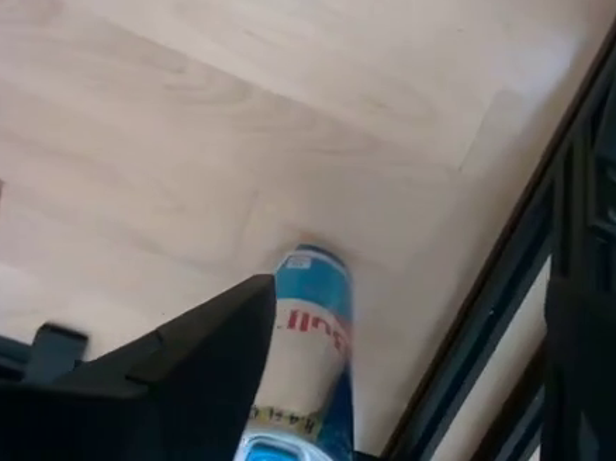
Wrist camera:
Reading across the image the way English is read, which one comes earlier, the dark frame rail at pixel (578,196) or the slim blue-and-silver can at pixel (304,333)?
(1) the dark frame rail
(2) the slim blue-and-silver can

(2) the slim blue-and-silver can

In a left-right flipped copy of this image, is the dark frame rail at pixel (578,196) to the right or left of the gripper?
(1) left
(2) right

(1) left

